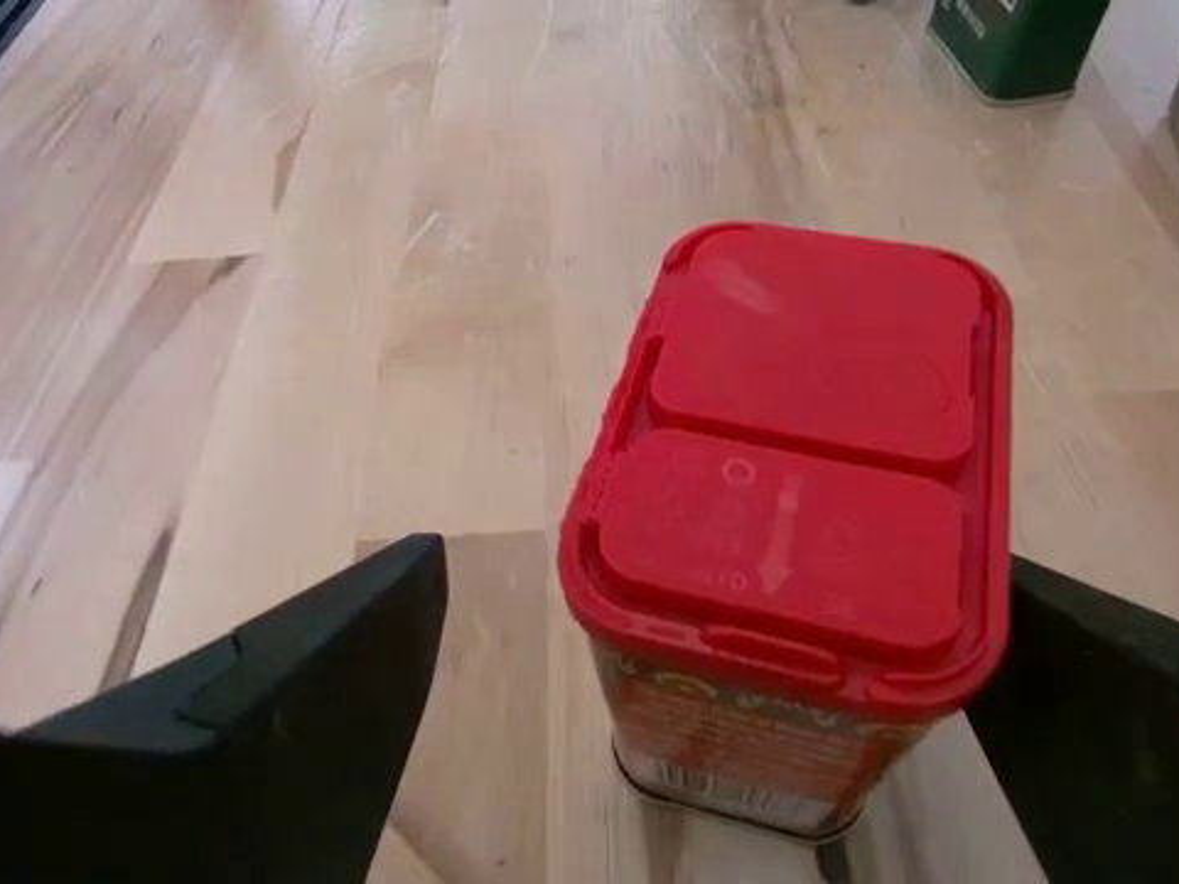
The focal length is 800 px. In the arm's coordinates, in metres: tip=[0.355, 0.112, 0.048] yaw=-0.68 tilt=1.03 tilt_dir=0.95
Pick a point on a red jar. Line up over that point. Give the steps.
Red jar: pixel (789, 531)
Going straight down, the gripper lands at: (699, 581)
Gap right in the picture ≈ 0.010 m
Gap up in the picture ≈ -0.010 m (measured parallel to the ground, though from here the point appears above the landing spot)
Picture right, in the arm's axes = (cos(yaw), sin(yaw)) = (cos(-0.68), sin(-0.68)) = (0.778, -0.629)
Picture up, in the arm's axes = (-sin(yaw), cos(yaw)) = (0.629, 0.778)
Move = gap right × picture right + gap up × picture up = 0.010 × (0.778, -0.629) + (-0.010) × (0.629, 0.778) = (0.001, -0.014) m
Goal = tip + move = (0.355, 0.112) + (0.001, -0.014) = (0.356, 0.098) m
Distance to move = √(0.001² + (-0.014)²) = 0.014 m
Lined up already (within 0.02 m)? 0.014 < 0.02, so yes
